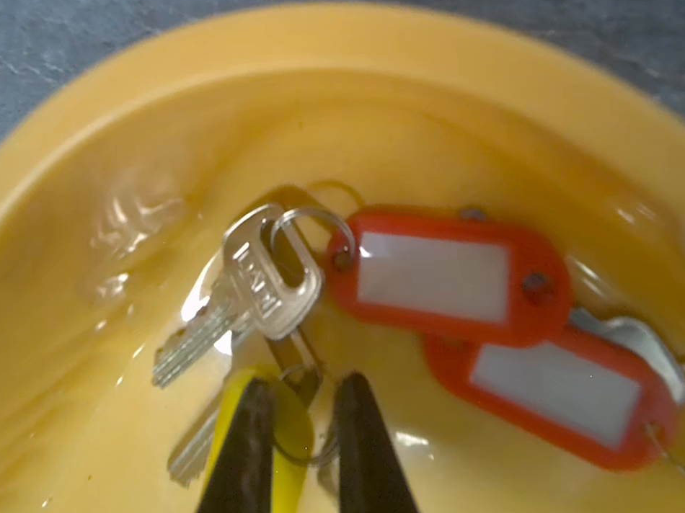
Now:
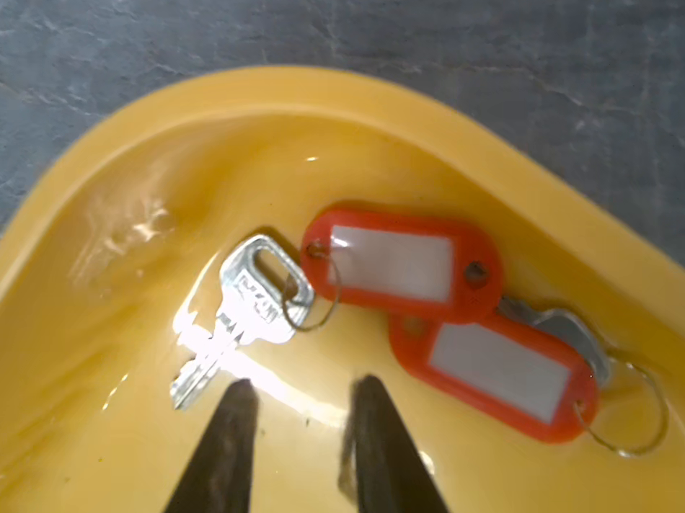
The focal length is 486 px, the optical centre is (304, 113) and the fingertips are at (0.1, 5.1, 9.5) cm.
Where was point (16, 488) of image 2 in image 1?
out of view
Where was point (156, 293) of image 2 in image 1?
[149, 295]
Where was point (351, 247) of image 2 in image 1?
[381, 257]
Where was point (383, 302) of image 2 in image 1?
[418, 320]
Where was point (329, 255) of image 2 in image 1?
[357, 267]
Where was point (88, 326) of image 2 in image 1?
[68, 331]
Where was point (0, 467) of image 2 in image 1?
out of view
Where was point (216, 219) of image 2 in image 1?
[221, 208]
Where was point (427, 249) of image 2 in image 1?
[472, 251]
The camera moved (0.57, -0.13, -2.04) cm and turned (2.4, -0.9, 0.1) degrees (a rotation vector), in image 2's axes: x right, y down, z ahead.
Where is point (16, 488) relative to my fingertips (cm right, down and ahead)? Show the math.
Same point in image 1: out of view, so can't triangulate
Estimated depth ~ 13.5 cm
Right of the camera ~ -8.0 cm
Down from the camera ~ 9.8 cm
Offset = (right, down, depth) - fingertips = (-8.0, 9.8, 13.5) - (0.1, 5.1, 9.5) = (-8.1, 4.7, 4.0) cm
Would the fingertips close on that exact spot? no
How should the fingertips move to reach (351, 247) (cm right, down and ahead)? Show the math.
Same point in image 1: (381, 257)
Lens distortion: small
With the camera's turn undone = (381, 257) rotated by (-2.4, 0.9, -0.1) degrees = (390, 280)
Disparity in x = 390 - 351 = 39 px
Pixels from centre = 390 - 304 = 86 px
Depth = (focal length * move right - pixels from centre * move ahead) / disparity = (486 * 0.57 - 86 * (-2.04)) / 39 = (277.02 - (-175.44)) / 39 = 452.46 / 39 = 11.6 cm
Right of the camera ~ 1.1 cm
Down from the camera ~ 3.0 cm
Offset = (right, down, depth) - fingertips = (1.1, 3.0, 11.6) - (0.1, 5.1, 9.5) = (1.0, -2.1, 2.1) cm
Would the fingertips close on that exact spot? no
